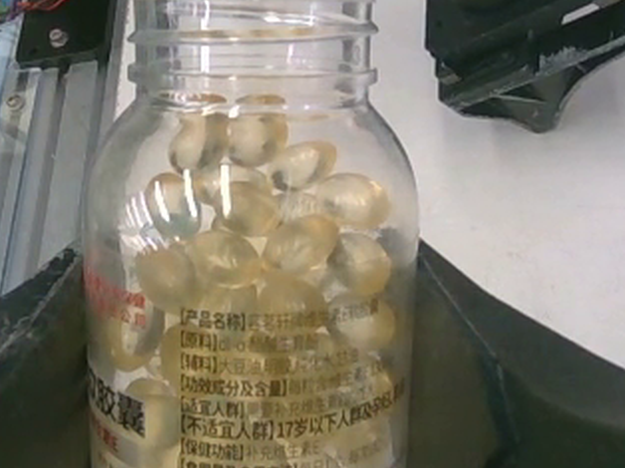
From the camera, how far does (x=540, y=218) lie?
1.343 ft

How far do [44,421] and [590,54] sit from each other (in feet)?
0.972

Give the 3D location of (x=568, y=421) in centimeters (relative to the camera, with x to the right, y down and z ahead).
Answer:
(2.1, 1.5, 6.6)

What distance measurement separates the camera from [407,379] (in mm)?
118

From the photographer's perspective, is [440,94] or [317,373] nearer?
[317,373]

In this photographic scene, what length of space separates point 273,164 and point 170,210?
1.4 cm

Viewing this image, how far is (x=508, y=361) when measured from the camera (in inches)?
3.48

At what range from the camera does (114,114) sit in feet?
1.613

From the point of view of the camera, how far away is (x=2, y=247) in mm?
465

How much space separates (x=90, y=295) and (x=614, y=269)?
332mm

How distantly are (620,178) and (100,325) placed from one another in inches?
14.21

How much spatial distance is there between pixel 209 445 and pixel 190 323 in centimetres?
1.6

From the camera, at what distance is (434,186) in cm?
42.9

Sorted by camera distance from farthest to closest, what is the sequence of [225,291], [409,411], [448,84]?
[448,84] → [409,411] → [225,291]

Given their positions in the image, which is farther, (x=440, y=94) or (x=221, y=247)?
(x=440, y=94)

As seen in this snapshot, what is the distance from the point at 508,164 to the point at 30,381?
14.50 inches

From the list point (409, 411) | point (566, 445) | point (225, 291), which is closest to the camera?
point (566, 445)

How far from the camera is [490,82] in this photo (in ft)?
1.172

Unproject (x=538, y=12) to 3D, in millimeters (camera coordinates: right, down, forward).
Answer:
(94, -93, 323)

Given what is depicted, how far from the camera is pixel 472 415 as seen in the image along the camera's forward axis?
0.093 metres

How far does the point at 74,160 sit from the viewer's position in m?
0.488

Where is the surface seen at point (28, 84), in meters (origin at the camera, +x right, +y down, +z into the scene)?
(-0.200, -0.105, 0.527)

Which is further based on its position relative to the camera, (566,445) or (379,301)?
(379,301)
